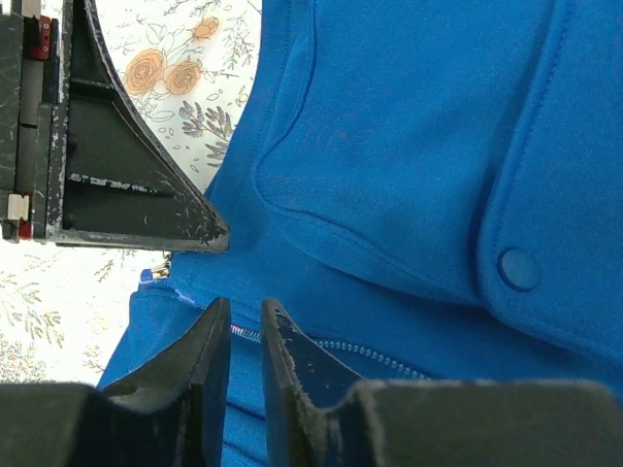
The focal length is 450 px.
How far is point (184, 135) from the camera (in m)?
0.29
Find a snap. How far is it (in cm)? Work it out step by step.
Pixel: (518, 268)
Opposite edges: (518, 249), (518, 290)
Size in pixels = 290 - 249 = 41 px
Physical size: about 1.4 cm
Depth = focal length * physical size / size in pixels = 450 * 1.4 / 41 = 15.4 cm
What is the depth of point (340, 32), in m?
0.22
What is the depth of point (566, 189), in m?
0.16
